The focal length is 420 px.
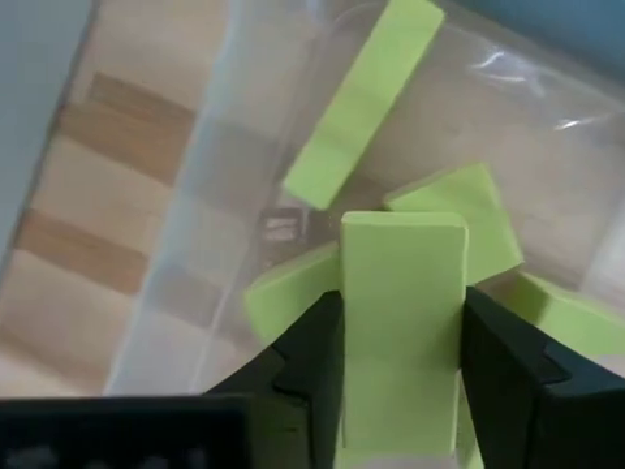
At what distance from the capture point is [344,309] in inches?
3.85

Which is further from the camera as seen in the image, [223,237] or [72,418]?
[223,237]

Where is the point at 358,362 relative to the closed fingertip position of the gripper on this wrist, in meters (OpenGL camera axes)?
(-0.011, -0.011, 0.009)

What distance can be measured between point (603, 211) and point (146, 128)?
6.43 inches

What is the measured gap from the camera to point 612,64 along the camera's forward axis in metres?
0.13

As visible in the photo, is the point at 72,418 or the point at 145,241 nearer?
the point at 72,418

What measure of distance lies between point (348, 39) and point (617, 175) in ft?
0.34

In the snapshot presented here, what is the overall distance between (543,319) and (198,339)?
0.397 feet

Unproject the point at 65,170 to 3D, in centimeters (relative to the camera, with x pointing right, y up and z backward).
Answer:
(-8.7, 2.3, -15.9)

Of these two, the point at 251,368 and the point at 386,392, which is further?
the point at 386,392

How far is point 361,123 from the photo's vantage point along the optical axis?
11.1 cm

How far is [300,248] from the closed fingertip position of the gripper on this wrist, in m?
0.06

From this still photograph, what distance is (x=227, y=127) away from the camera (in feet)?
0.49

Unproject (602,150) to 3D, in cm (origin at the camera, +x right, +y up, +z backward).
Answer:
(10.0, 2.9, -13.5)

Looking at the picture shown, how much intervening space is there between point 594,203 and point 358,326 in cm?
10.2

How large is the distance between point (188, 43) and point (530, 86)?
0.383ft

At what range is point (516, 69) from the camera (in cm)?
13.4

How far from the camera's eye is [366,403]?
0.332 ft

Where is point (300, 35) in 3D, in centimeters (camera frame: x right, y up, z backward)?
(-0.4, 6.7, -14.2)

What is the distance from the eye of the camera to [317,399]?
71 mm

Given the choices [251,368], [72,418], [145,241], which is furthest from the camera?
[145,241]

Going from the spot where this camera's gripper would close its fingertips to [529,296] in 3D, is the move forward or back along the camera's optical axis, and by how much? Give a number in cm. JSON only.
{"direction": "forward", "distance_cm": 1.9}

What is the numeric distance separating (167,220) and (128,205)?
0.01m

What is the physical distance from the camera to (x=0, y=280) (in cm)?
16.9

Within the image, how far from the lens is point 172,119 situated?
152 mm

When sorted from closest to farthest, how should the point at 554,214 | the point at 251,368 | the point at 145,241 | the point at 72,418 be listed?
the point at 72,418, the point at 251,368, the point at 554,214, the point at 145,241

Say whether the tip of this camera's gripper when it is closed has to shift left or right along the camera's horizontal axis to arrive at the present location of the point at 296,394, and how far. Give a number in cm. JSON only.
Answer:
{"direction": "left", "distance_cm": 2.5}
